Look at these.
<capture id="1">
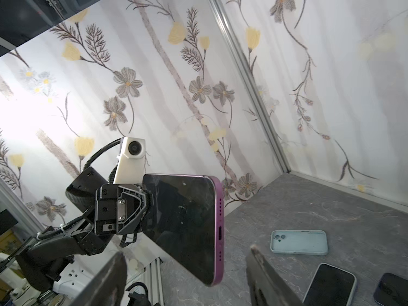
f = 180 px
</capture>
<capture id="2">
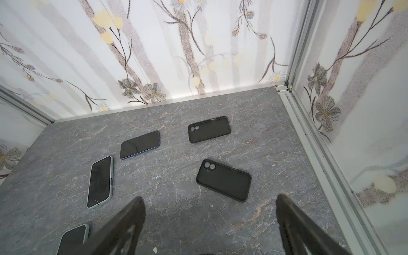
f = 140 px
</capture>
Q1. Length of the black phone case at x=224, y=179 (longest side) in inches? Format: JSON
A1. {"result_in": 6.0}

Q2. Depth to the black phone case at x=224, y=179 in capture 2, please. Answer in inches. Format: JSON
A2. {"result_in": 16.3}

